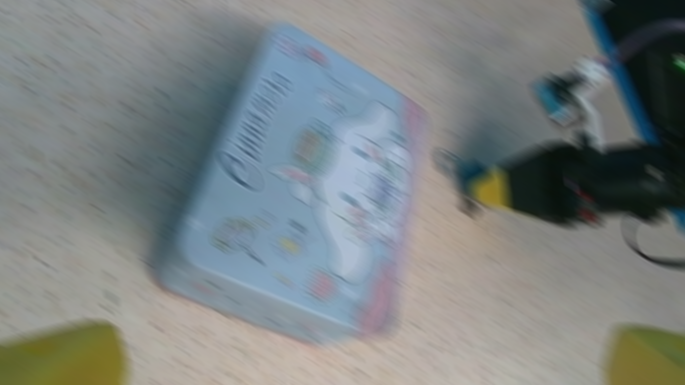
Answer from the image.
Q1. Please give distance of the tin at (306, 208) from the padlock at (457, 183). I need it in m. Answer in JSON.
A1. {"value_m": 0.224}

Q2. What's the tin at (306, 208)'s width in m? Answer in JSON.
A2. {"value_m": 0.129}

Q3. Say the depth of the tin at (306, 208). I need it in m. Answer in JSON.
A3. {"value_m": 0.278}

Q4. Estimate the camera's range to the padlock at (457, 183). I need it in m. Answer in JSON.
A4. {"value_m": 0.465}

